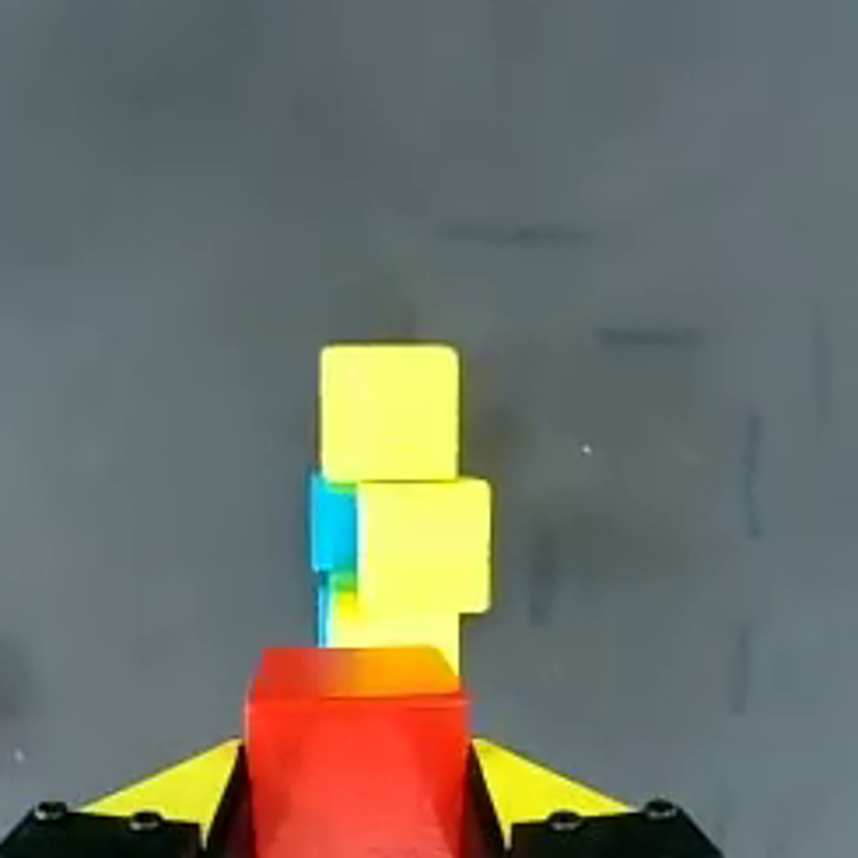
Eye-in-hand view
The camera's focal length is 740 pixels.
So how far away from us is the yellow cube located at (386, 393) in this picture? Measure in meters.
0.164

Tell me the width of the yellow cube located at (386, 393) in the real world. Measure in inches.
1.2

